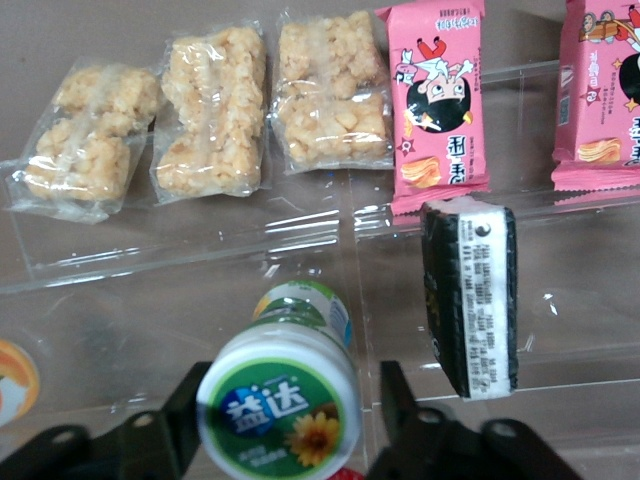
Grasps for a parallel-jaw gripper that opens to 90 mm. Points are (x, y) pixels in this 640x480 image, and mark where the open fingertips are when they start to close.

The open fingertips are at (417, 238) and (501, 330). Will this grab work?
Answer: No

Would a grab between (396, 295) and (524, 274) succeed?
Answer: Yes

